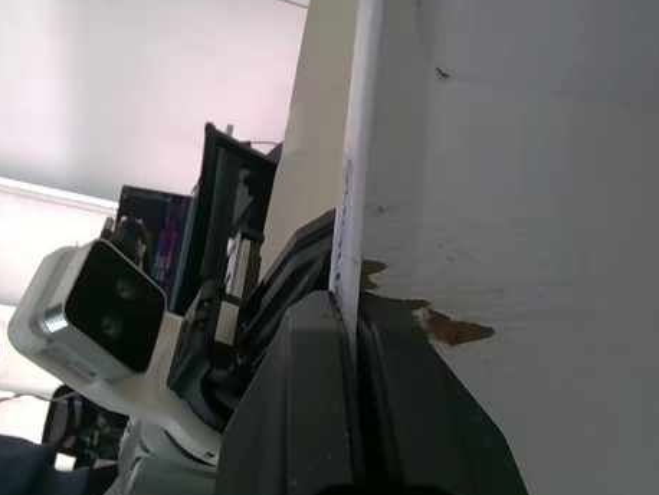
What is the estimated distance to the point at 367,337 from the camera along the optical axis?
0.253 ft

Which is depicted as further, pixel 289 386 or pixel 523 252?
pixel 523 252

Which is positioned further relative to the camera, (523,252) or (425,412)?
(523,252)

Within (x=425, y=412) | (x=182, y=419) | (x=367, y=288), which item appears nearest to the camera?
(x=425, y=412)

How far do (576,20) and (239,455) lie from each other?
11.7 cm

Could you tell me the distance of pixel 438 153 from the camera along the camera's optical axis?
0.114 m

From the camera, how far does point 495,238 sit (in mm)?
116

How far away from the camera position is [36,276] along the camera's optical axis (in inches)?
7.80

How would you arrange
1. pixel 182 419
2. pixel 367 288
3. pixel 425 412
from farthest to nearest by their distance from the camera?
1. pixel 182 419
2. pixel 367 288
3. pixel 425 412

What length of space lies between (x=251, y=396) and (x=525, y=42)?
0.097 m

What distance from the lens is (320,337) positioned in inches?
3.00

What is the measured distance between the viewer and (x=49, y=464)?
67.5 centimetres

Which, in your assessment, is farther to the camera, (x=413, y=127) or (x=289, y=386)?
(x=413, y=127)

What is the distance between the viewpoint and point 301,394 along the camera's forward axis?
66mm

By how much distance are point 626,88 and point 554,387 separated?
6.7 centimetres

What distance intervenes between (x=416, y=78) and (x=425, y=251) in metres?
0.034

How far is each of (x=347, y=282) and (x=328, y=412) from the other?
0.027 metres

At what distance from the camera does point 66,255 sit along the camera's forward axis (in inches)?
7.80

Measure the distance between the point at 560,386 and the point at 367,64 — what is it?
6.9 centimetres

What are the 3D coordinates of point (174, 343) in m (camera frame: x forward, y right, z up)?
(0.218, -0.061, -0.037)

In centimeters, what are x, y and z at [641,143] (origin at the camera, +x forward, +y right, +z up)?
(12.5, 6.6, 2.2)

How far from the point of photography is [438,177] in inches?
4.47

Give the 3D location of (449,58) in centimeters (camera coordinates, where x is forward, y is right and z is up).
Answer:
(11.9, 2.4, 3.9)
